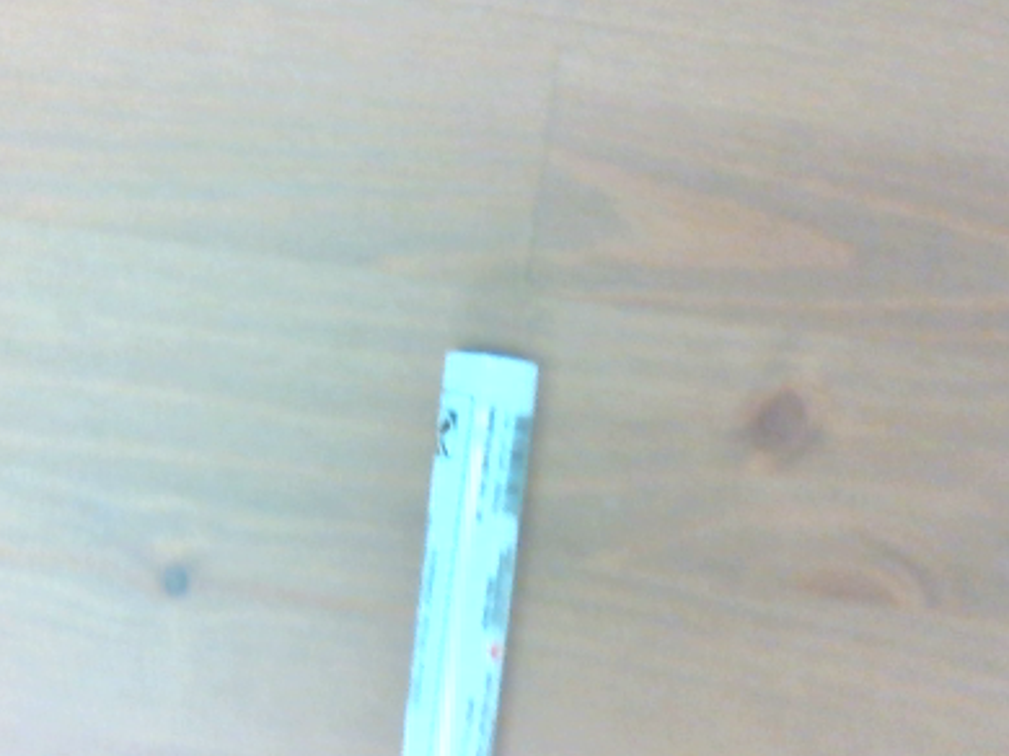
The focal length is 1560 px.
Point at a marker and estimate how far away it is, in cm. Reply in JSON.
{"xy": [459, 697], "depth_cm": 27.4}
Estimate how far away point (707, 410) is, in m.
0.284
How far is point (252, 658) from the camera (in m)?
0.290
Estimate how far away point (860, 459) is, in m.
0.285
